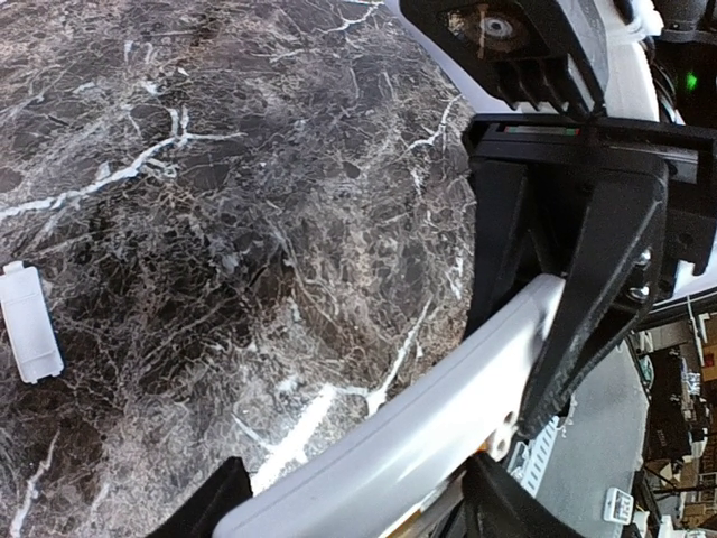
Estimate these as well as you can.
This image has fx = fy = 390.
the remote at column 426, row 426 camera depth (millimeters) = 75
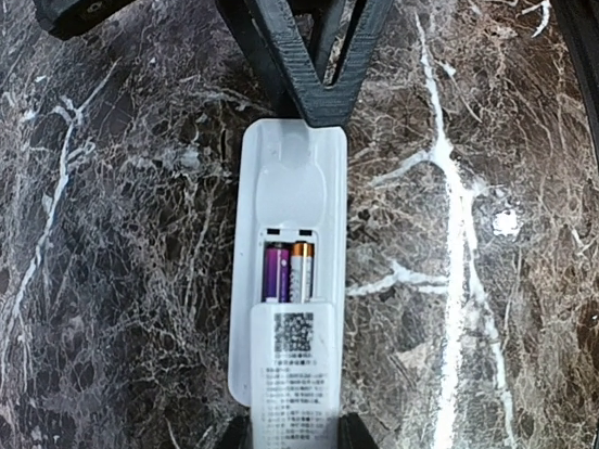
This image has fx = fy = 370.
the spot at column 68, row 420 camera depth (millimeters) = 160
